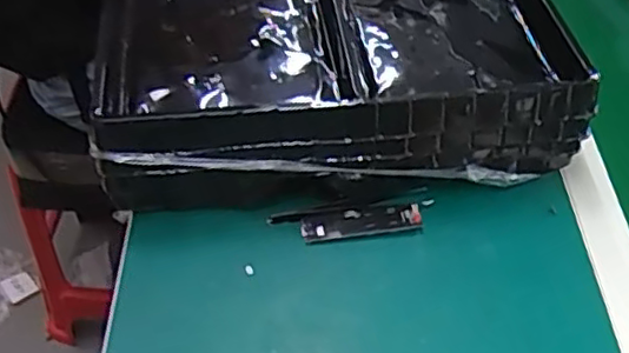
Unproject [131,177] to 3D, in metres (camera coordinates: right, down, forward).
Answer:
(-0.132, 0.002, 0.543)

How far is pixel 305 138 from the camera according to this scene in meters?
0.53

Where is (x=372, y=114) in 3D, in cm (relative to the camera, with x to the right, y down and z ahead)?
(4.3, -4.4, 52.4)

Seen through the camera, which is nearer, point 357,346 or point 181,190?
point 357,346

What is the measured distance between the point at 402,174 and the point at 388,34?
0.14 metres

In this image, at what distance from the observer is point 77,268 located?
4.676 ft

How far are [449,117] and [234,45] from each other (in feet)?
0.67

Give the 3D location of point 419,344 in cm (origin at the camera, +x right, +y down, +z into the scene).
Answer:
(7.2, 11.5, 47.9)

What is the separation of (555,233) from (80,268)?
109.1 centimetres

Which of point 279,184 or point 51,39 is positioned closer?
point 279,184

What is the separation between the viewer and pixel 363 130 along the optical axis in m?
0.53

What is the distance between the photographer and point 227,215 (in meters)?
0.57

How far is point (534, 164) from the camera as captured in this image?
1.873ft

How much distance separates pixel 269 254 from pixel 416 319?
122 millimetres

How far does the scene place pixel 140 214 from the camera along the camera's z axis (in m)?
0.56

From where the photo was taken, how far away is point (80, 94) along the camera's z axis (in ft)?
3.29

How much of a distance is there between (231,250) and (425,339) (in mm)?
160

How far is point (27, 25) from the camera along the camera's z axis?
891 mm

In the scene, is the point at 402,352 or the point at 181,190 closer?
the point at 402,352

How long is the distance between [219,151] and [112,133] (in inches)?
2.88

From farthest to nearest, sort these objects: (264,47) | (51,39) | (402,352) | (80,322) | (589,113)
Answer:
(80,322), (51,39), (264,47), (589,113), (402,352)

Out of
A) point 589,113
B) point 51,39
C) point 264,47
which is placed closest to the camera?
point 589,113

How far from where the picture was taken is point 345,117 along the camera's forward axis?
1.723ft
